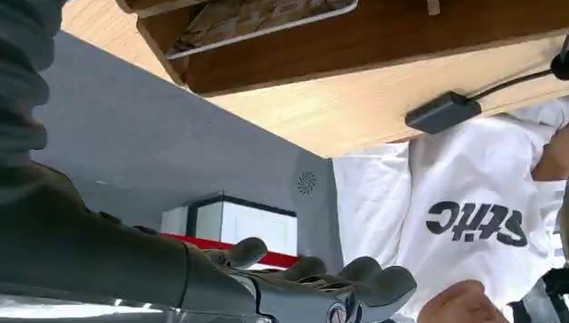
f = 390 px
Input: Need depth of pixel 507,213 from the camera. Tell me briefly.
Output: Judging by eye, pixel 507,213 is 0.71 m from the camera.
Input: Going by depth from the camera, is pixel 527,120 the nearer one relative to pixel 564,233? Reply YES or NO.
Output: YES
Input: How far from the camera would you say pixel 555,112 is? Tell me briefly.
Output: Judging by eye, pixel 555,112 is 0.67 m from the camera.
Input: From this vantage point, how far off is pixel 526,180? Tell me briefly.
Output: Pixel 526,180 has a depth from the camera of 0.73 m.
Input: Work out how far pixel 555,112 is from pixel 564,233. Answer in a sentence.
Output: The segment joining pixel 555,112 and pixel 564,233 has a length of 1.87 m.
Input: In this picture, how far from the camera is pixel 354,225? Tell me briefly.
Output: Measured from the camera, pixel 354,225 is 0.69 m away.
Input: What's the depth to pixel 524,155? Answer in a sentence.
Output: Seen from the camera, pixel 524,155 lies at a depth of 0.72 m.
